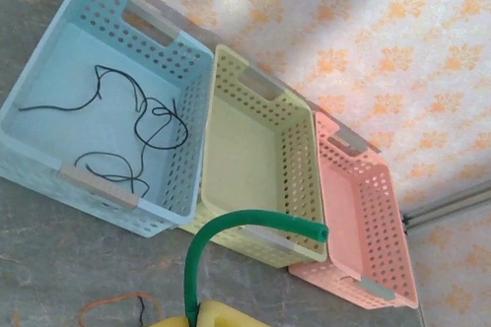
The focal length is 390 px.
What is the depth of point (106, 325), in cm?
39.2
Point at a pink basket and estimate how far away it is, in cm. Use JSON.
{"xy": [365, 191], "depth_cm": 75.6}
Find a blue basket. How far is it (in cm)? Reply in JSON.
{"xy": [102, 26], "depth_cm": 53.9}
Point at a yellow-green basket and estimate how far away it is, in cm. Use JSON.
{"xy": [259, 165], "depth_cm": 64.3}
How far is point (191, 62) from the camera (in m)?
0.573
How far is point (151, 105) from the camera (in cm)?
55.8
